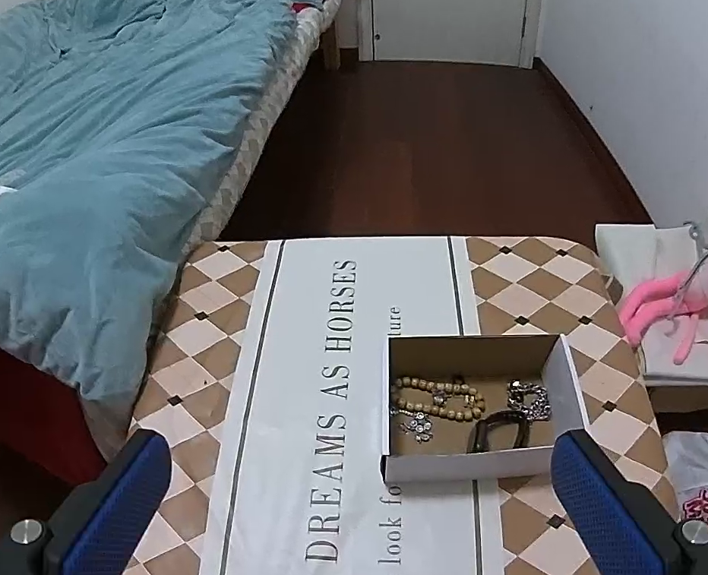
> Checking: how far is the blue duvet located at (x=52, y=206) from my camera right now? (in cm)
45.3 centimetres.
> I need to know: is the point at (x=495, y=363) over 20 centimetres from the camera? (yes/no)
Yes.
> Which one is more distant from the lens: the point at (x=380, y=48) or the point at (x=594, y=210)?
The point at (x=380, y=48).
